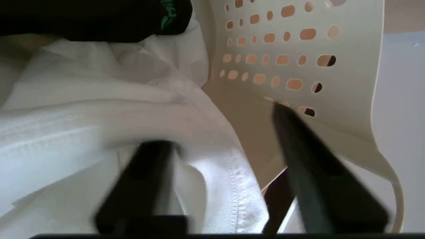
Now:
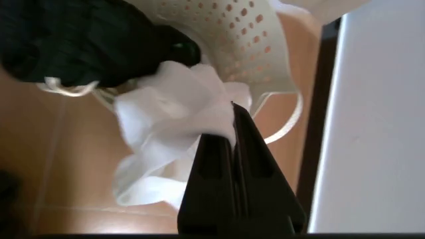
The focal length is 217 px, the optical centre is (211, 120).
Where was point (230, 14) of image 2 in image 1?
out of view
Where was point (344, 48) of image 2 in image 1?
hidden
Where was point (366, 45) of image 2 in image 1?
[403, 76]
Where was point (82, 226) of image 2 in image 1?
out of view
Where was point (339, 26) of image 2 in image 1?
hidden
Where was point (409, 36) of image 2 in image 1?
out of view
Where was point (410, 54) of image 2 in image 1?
out of view
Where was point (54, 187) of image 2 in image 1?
out of view
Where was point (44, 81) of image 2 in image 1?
out of view
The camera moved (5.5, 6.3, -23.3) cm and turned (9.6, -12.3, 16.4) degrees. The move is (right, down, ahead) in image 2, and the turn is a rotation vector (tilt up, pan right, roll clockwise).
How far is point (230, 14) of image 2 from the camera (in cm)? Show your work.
Match in image 1: out of view, so can't triangulate
Estimated depth ~ 54.5 cm
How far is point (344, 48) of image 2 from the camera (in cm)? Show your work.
Match in image 1: hidden, so can't triangulate
Estimated depth ~ 76.1 cm
